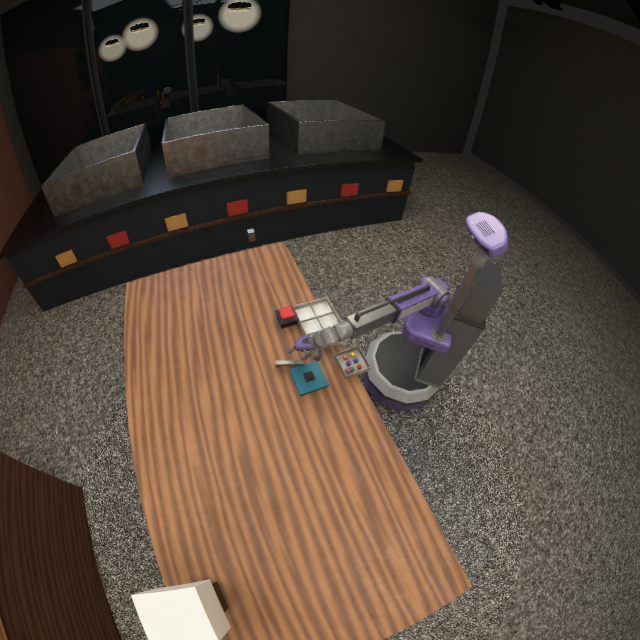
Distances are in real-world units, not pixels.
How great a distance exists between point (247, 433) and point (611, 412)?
3496 millimetres

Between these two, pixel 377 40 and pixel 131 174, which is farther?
pixel 377 40

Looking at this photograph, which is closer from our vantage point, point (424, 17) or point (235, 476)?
point (235, 476)

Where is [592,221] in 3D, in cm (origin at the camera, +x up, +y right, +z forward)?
(192.4, 532.3, 405.0)

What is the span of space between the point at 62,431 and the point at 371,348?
2557 mm

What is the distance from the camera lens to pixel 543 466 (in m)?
1.779

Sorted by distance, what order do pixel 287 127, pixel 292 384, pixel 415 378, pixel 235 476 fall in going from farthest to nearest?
pixel 287 127 → pixel 415 378 → pixel 292 384 → pixel 235 476

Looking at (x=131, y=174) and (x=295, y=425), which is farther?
(x=131, y=174)

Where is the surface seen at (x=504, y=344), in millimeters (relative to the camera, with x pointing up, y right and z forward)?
(-233, 1758, 2537)

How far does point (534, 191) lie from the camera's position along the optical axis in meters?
5.134

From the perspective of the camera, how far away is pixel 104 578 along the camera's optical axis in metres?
1.106

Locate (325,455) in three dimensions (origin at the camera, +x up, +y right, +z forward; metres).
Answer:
(-0.551, 0.022, 1.158)

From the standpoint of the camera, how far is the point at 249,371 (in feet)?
4.535

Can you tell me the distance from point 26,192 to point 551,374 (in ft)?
24.300

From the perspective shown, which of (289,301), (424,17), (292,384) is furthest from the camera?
(424,17)

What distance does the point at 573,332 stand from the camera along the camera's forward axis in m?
2.705

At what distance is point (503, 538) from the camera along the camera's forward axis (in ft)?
4.784

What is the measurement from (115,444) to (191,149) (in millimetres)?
2526

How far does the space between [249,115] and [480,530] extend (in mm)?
4416

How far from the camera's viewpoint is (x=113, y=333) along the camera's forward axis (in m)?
2.334

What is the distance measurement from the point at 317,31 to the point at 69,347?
17.581 ft

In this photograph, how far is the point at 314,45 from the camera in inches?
134.14

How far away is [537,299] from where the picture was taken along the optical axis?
9.817ft
